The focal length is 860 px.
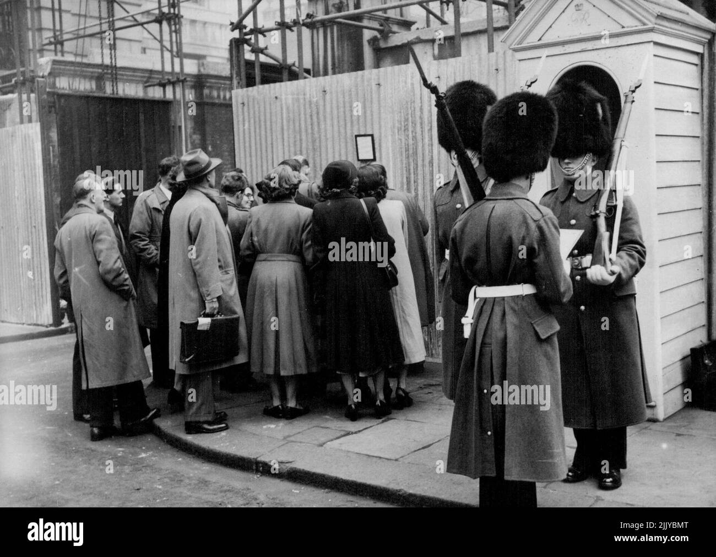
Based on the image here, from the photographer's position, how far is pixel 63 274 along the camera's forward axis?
6.75 meters

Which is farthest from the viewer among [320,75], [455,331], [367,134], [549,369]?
[320,75]

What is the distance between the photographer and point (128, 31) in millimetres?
15953

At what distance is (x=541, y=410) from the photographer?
3.92m

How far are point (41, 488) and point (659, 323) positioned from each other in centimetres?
428

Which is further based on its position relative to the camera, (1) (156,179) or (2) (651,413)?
(1) (156,179)

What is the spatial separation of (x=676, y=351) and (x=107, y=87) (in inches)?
421

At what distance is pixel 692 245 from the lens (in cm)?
651

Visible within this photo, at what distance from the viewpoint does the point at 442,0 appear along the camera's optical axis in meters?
10.9

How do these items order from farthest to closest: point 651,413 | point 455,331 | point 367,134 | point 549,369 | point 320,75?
point 320,75 → point 367,134 → point 651,413 → point 455,331 → point 549,369

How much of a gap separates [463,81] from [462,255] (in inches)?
65.7

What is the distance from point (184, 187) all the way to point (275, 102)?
3.25 meters

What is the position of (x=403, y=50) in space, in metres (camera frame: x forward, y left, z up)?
(10.95, -0.58, 2.90)

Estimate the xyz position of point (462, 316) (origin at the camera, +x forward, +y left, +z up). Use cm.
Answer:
(481, -59, -21)

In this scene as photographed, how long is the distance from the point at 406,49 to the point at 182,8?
7880mm

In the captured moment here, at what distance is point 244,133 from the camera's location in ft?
32.7

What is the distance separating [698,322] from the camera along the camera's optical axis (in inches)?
262

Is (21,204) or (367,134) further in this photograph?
(21,204)

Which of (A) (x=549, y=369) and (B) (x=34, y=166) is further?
(B) (x=34, y=166)

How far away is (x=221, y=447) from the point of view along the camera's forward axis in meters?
6.02

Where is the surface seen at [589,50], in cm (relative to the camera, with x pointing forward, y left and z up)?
(606, -163, 160)

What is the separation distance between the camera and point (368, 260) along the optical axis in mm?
6461

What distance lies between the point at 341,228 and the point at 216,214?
923mm
